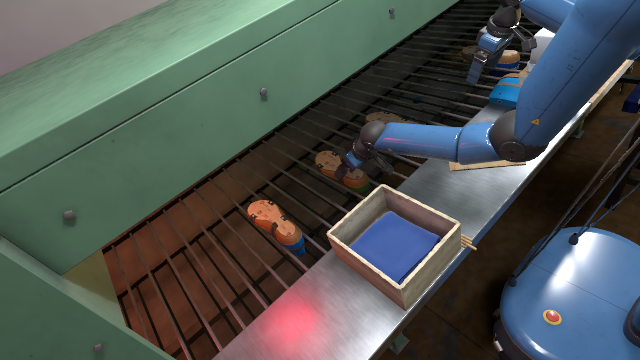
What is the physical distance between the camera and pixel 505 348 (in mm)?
1084

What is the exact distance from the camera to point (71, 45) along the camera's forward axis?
93.8 centimetres

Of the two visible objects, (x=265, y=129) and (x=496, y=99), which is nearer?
(x=265, y=129)

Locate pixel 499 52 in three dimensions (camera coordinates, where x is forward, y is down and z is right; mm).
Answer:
(878, -340, 479)

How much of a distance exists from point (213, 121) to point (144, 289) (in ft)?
3.764

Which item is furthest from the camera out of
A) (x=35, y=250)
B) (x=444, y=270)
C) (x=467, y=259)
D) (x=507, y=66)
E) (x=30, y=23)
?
(x=467, y=259)

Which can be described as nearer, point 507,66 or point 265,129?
point 265,129

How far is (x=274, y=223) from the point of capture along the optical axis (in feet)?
3.243

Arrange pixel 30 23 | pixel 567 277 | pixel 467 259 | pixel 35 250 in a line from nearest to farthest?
1. pixel 35 250
2. pixel 30 23
3. pixel 567 277
4. pixel 467 259

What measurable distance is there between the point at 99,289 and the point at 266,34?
53.2cm

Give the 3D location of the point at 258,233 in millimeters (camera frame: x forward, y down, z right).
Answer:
(1474, 240, -275)

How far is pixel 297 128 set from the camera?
1.451 metres

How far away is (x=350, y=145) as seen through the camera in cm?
93.1

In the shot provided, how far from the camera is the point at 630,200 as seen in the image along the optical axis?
1513 millimetres

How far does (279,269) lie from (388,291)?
0.716m

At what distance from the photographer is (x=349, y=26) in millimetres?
655

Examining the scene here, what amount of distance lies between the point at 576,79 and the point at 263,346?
0.716 metres

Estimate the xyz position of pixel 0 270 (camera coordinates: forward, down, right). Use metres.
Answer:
(0.412, 0.113, -0.399)

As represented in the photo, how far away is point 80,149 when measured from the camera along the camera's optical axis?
0.448m

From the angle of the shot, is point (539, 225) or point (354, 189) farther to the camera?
point (539, 225)

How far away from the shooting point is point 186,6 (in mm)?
851

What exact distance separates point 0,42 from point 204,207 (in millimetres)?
814

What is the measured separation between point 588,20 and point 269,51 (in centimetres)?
45.0
